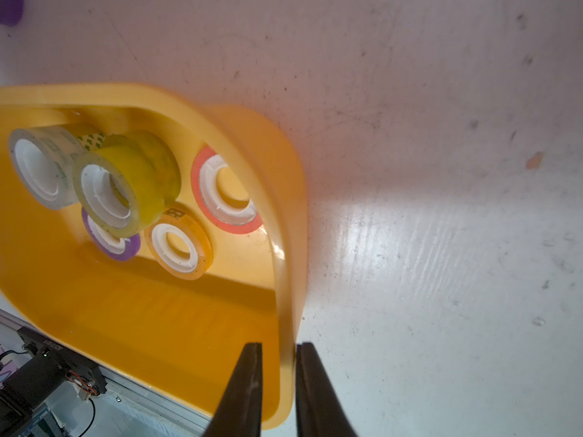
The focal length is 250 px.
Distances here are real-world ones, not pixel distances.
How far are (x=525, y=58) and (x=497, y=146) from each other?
0.028 metres

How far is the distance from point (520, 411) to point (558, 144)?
0.491 ft

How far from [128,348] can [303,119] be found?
19.0 cm

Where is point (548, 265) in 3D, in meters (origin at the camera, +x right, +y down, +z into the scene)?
(0.115, 0.020, 0.113)

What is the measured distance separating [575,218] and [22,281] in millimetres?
357

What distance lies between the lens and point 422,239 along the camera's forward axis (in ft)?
0.414

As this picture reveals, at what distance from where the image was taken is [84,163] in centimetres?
14.2

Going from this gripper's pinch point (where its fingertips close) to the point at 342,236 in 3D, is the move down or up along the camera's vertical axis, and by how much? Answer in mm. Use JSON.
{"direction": "up", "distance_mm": 41}

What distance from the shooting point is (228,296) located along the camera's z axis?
0.193m

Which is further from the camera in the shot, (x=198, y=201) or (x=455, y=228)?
(x=198, y=201)

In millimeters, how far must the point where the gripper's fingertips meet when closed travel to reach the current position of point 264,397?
57

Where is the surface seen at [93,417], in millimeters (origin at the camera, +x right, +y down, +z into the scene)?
(-440, 413, 531)

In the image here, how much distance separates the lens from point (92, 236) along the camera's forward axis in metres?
0.214

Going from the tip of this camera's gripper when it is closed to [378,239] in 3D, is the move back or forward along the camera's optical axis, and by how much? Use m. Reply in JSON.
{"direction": "forward", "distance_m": 0.039}

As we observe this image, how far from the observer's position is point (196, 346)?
172 mm

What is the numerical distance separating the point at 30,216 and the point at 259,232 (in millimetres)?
205

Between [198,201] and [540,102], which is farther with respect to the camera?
[198,201]

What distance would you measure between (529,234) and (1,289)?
0.348m

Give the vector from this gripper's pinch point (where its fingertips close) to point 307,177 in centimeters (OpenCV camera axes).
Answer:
(1.0, -7.1, 3.8)

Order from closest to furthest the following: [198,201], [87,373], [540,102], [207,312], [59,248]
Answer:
[540,102] < [198,201] < [207,312] < [59,248] < [87,373]

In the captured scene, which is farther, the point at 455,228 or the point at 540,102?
the point at 455,228

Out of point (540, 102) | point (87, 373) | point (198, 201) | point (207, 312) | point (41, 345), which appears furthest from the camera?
point (41, 345)

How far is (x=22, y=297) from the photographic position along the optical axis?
19.6 cm

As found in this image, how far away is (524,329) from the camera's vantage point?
0.128 meters

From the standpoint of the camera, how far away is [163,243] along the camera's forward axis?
0.188 meters

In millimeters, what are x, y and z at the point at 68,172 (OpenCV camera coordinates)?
(-144, -28, 154)

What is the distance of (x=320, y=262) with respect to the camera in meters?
0.153
